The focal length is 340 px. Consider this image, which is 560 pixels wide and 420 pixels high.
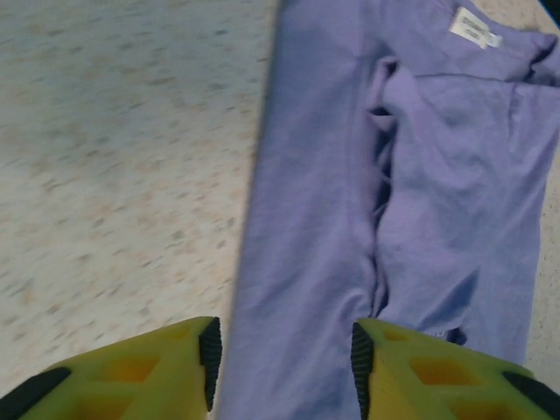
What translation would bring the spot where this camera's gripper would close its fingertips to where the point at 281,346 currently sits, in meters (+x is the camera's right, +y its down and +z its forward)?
(-0.001, 0.044, 0.100)

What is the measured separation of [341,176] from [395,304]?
90 millimetres

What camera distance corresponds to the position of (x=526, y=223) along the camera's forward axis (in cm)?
32.4

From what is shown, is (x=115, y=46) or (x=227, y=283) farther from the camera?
(x=227, y=283)

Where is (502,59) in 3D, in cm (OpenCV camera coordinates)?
(18.6, -12.5, 28.1)

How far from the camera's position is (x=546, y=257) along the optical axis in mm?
352

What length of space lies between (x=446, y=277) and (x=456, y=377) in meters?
0.195

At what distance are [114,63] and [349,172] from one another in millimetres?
136

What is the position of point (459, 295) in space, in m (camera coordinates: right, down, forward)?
(0.133, 0.064, 0.251)

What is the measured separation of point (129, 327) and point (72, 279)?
3.3 centimetres

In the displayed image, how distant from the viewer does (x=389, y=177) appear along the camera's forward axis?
214 millimetres

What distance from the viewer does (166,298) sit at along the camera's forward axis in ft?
0.522

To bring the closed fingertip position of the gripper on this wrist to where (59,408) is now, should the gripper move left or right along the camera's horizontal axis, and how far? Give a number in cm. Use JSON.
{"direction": "left", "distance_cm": 3.6}

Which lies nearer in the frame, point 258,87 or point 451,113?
point 258,87

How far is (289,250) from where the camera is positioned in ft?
0.625

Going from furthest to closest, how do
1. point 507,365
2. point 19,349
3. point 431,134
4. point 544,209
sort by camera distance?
point 544,209
point 431,134
point 19,349
point 507,365

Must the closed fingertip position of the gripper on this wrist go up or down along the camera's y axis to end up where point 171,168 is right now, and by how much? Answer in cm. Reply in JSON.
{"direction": "up", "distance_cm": 5.3}

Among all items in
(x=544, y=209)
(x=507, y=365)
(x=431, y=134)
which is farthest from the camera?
(x=544, y=209)

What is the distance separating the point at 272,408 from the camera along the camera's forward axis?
193mm

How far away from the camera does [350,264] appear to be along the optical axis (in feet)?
0.701

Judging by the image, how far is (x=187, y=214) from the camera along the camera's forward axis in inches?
6.33

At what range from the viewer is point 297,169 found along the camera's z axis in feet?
0.618

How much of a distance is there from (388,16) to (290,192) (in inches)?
5.19

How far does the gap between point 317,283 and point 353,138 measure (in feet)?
0.296

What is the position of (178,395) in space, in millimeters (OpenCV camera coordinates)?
(-18, 34, 61)

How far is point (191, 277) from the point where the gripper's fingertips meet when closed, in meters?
0.084

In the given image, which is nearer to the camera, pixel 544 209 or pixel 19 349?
pixel 19 349
